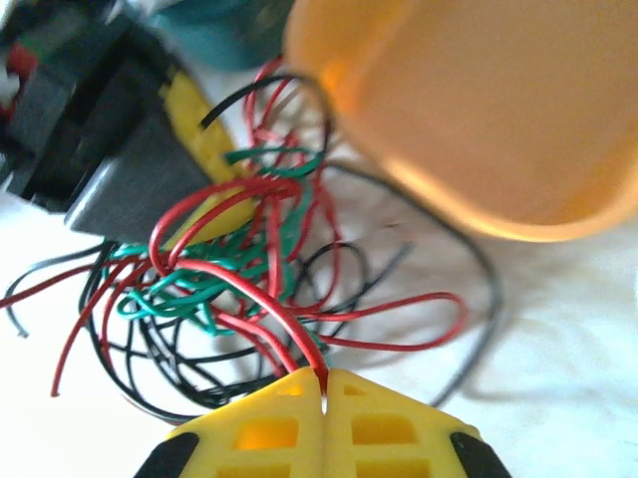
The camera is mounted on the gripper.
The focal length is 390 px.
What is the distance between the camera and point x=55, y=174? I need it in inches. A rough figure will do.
5 in
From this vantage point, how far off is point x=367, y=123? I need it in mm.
225 mm
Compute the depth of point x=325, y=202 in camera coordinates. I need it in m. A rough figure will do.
0.22 m
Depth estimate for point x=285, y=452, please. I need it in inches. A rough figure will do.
2 in
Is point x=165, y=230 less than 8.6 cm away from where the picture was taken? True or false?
false
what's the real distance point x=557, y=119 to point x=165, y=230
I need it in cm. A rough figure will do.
20 cm
